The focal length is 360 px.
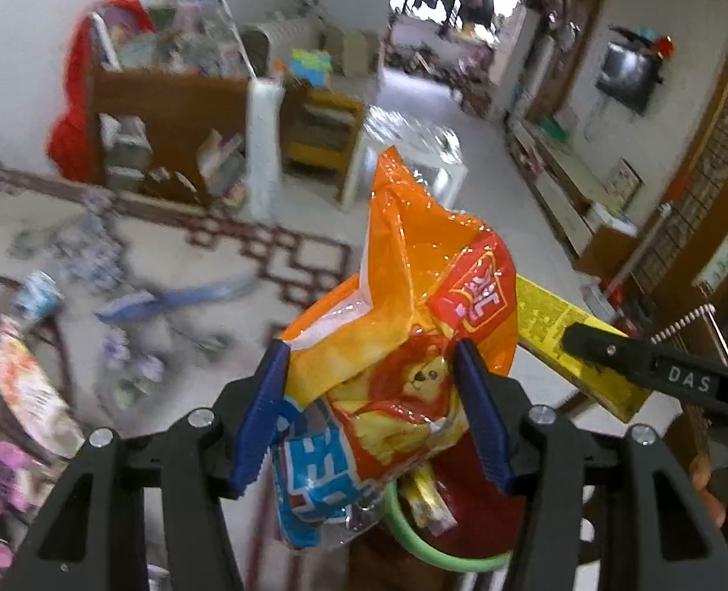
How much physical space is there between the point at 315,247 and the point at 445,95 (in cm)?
505.2

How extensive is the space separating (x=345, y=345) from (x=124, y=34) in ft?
3.908

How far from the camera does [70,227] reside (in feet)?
1.352

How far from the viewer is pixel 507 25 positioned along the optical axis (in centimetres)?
346.6

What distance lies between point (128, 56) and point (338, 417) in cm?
113.1

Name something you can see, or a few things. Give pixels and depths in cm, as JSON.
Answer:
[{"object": "orange snack bag", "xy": [412, 333], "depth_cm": 11.1}, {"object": "patterned table", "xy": [235, 261], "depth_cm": 45.3}]

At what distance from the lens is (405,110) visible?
347.5 cm

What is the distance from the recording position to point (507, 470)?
70 millimetres

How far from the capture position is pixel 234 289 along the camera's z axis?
0.422 m

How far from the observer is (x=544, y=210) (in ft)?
8.162

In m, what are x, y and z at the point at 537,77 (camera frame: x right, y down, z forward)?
(2.021, -2.472, 3.289)

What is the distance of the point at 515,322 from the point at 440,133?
2067 mm

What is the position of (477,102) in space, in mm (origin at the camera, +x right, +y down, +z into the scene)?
(1493, -2502, 4100)

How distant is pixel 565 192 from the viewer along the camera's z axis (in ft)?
7.329

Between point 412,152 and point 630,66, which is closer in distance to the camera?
point 412,152

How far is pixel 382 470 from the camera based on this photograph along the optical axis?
4.36 inches

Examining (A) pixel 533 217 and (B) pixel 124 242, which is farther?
(A) pixel 533 217

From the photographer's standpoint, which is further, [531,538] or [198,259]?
[198,259]
